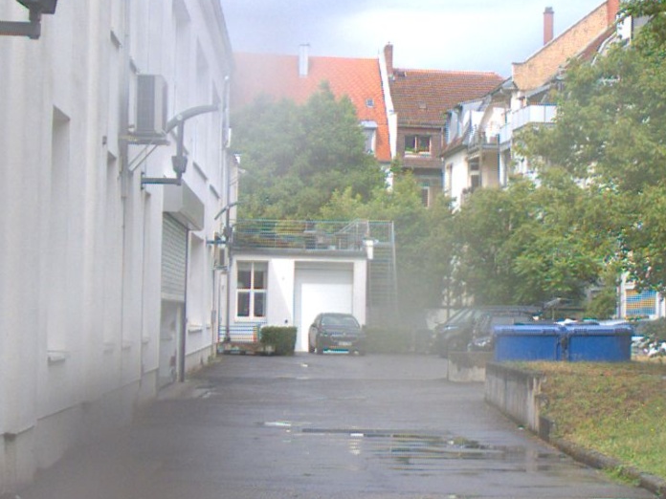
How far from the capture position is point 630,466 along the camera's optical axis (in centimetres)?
1538

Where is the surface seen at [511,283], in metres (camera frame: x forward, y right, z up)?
(70.58, 8.20, -1.47)

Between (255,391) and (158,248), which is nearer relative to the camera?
(158,248)

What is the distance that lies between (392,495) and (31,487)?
116 inches

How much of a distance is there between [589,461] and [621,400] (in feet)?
10.6

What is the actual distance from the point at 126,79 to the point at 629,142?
7087mm

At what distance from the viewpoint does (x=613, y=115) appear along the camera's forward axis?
24197 mm

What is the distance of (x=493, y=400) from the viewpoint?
2644 cm

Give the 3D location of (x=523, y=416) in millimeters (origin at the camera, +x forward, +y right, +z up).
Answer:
(22851, 2842, -2367)

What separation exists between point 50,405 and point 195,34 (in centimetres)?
2033

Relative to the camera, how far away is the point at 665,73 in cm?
2561

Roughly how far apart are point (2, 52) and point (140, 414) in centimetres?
1130

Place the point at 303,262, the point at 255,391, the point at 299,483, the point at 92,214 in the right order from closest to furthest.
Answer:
the point at 299,483
the point at 92,214
the point at 255,391
the point at 303,262

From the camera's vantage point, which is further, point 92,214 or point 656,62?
point 656,62

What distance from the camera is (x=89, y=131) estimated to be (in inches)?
660

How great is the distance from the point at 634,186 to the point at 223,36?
67.8ft

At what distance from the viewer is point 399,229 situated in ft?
246

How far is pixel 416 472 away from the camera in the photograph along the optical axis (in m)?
14.6

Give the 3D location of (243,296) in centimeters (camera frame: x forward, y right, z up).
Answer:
(6382, -366, -186)

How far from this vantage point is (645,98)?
24.1m

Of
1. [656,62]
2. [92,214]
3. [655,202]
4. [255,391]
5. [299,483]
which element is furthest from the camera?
[255,391]

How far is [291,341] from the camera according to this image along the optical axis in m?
53.4

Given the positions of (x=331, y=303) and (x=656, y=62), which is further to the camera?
(x=331, y=303)
